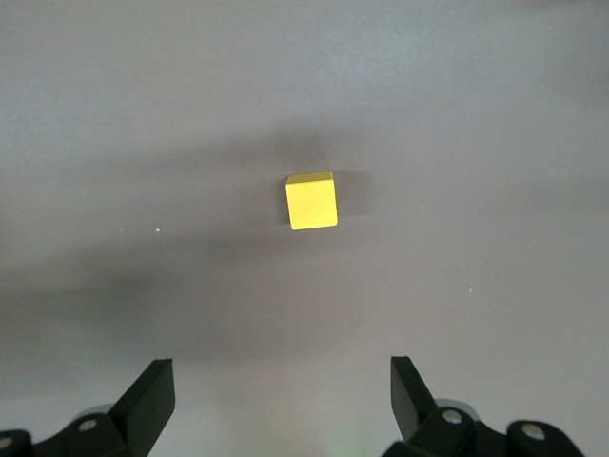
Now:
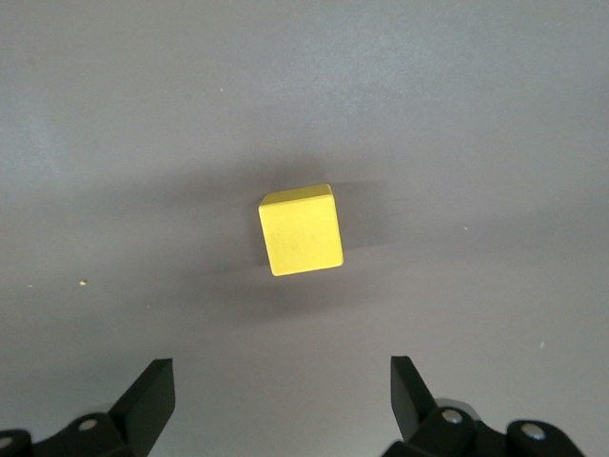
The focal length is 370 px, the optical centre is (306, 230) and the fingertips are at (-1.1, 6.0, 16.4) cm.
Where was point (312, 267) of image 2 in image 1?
[317, 225]
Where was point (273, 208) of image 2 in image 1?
[294, 186]
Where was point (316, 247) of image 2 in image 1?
[320, 212]
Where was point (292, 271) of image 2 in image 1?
[305, 227]
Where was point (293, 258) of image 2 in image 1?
[306, 219]
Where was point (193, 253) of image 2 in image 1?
[237, 212]
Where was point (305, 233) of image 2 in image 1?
[314, 203]
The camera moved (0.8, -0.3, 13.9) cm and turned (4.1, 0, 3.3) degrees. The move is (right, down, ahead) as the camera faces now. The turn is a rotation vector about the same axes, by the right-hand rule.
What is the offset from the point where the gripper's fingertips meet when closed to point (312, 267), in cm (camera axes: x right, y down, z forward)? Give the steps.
Match in image 1: (317, 225)
Lens distortion: small
Without the rotation = (317, 225) rotated by (-4.1, 0, -3.3) degrees = (317, 251)
Shift in y = 251 - 267 = -16 px
Pixels from centre = 251 - 230 = 21 px
Depth = (focal length · move down - pixels from centre · move ahead) / shift = (370 · (-0.3) - 21 · 13.9) / (-16) = (-111 - 291.9) / (-16) = -402.9 / (-16) = 25.2 cm
Right of the camera = (x - centre x) · depth / focal length = (312 - 306) · 25.2 / 370 = 0.4 cm
Down from the camera = (y - centre y) · depth / focal length = (267 - 230) · 25.2 / 370 = 2.5 cm
Offset = (right, down, depth) - fingertips = (0.4, 2.5, 25.2) - (-1.1, 6.0, 16.4) = (1.5, -3.5, 8.8) cm
Between the fingers? no
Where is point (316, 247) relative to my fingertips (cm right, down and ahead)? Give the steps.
Match in image 1: (320, 212)
Lens distortion: small
Without the rotation = (320, 212) rotated by (-4.1, 0, -3.3) degrees = (320, 238)
Shift in y = 238 - 247 = -9 px, too small to triangulate
Depth by eye ≈ 24.9 cm
Right of the camera = (x - centre x) · depth / focal length = (316 - 306) · 24.9 / 370 = 0.7 cm
Down from the camera = (y - centre y) · depth / focal length = (247 - 230) · 24.9 / 370 = 1.1 cm
Offset = (right, down, depth) - fingertips = (0.7, 1.1, 24.9) - (-1.1, 6.0, 16.4) = (1.8, -4.9, 8.5) cm
Between the fingers? no
